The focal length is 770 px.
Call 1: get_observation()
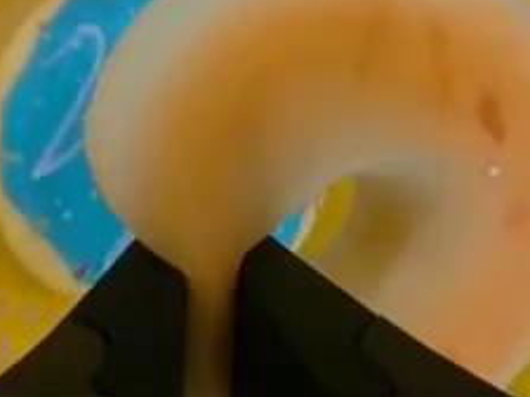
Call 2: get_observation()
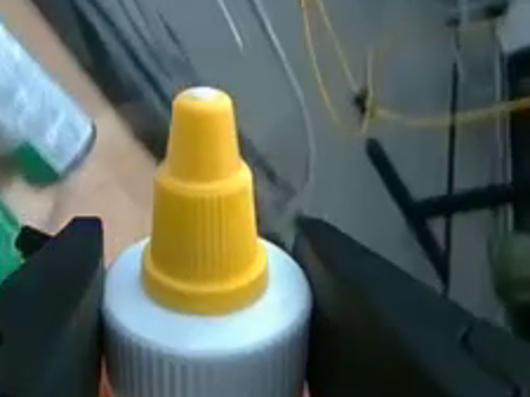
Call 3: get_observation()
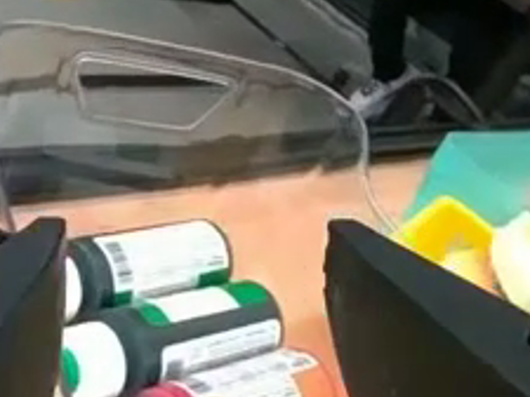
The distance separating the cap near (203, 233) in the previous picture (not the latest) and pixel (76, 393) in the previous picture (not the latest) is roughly 22 millimetres.
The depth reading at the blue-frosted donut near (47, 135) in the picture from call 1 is 154 millimetres.
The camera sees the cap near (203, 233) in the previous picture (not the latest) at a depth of 86 millimetres.
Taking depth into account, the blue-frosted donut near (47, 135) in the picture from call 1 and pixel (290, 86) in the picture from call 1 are 75 millimetres apart.
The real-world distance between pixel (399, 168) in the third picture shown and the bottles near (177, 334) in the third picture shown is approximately 343 millimetres.
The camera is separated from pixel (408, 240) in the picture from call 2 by 3263 millimetres.
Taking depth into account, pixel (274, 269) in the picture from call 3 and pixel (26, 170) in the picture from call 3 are 139 millimetres apart.
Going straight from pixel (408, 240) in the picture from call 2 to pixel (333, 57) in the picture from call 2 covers 821 millimetres.
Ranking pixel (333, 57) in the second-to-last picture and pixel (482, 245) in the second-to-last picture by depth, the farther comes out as pixel (482, 245) in the second-to-last picture.
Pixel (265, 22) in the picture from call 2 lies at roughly 2533 millimetres from the camera.
